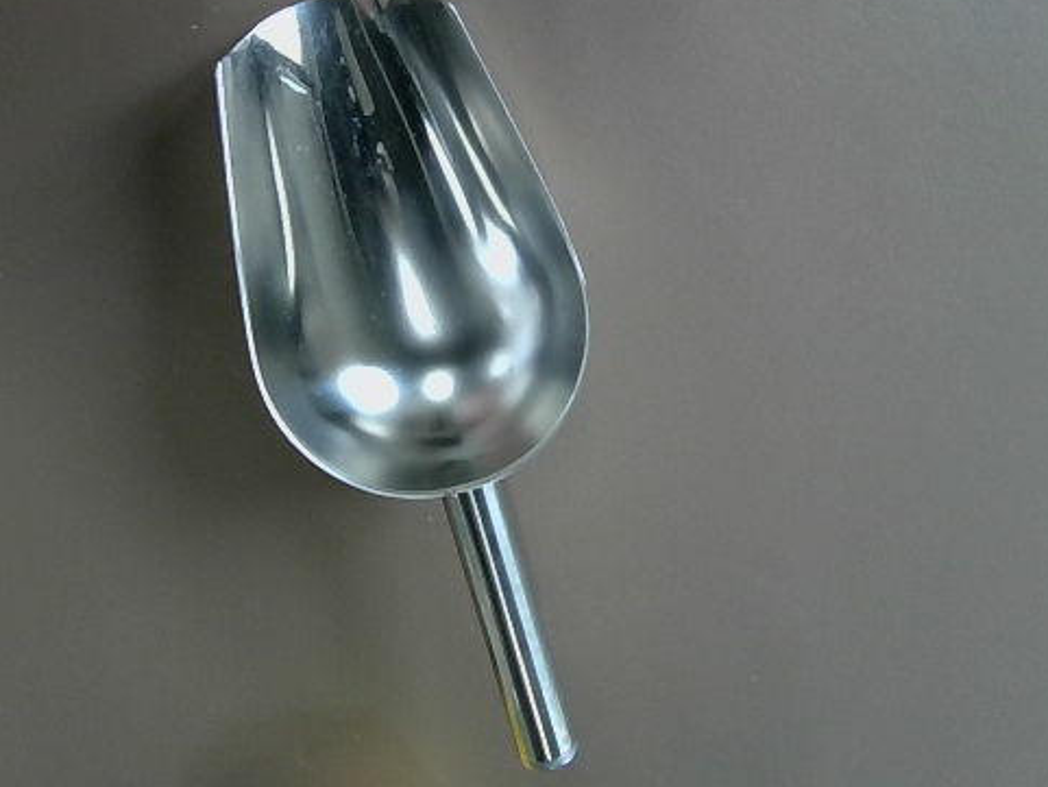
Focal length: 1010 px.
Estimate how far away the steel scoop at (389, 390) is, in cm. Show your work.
True size ≈ 9.1 cm
Edge pixels: (272, 413), (586, 353)
Apparent size = √((586 - 272)² + (413 - 353)²) = 320 px
Depth = focal length × true size / apparent size = 1010 × 9.1 / 320 = 28.7 cm
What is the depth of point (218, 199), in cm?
31.2
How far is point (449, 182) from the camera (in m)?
0.29
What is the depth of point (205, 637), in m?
0.35
